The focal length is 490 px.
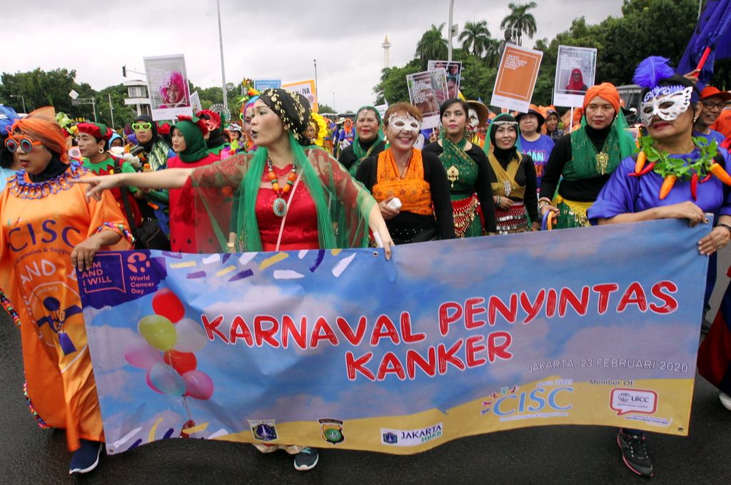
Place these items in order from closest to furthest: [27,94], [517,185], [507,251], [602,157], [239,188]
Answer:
[507,251], [239,188], [602,157], [517,185], [27,94]

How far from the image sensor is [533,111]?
237 inches

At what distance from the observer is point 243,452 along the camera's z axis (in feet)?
9.03

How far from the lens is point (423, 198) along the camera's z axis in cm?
329

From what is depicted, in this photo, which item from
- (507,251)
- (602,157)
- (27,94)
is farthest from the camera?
(27,94)

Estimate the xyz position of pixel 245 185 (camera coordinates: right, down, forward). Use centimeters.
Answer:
(-63, -30, 255)

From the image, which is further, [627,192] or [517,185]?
[517,185]

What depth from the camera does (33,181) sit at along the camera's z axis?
259cm

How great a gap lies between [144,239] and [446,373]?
2485 millimetres

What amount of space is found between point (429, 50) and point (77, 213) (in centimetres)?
6206

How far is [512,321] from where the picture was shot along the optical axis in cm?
224

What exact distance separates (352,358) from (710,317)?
3745 mm

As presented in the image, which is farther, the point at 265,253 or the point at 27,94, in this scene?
the point at 27,94

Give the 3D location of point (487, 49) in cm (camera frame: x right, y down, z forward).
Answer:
(1452, -2303, 5828)

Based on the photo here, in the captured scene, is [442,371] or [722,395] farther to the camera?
[722,395]

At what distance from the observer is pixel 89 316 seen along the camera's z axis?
241cm

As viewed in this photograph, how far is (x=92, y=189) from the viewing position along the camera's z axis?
7.77ft

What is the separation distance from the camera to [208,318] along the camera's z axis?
2.29 meters

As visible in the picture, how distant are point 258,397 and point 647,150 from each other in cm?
229

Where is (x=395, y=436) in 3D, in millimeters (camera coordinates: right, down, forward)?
(140, 913, 2303)

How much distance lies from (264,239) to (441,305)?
100cm

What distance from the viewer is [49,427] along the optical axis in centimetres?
300

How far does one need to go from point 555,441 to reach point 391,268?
1.44 metres
